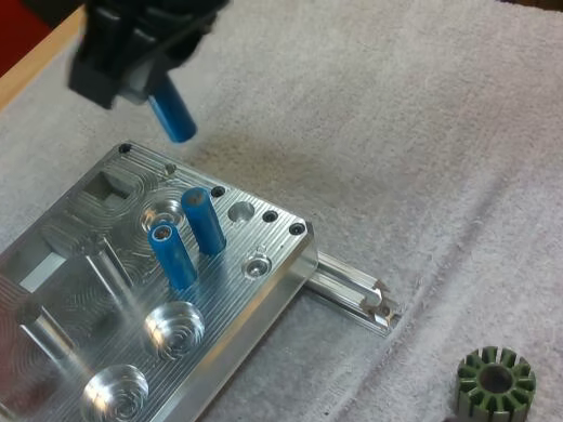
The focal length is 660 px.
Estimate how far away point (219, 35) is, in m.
0.665
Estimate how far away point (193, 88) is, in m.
0.626
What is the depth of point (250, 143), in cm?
56.6
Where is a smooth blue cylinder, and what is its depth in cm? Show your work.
Pixel: (165, 238)
Edges: (159, 262), (185, 249)
Span in pixels = √((185 − 159)² + (262 − 249)²) = 29 px
Actual span ≈ 1.8 cm
Depth = focal length × actual span / span in pixels = 660 × 1.8 / 29 = 41.0 cm
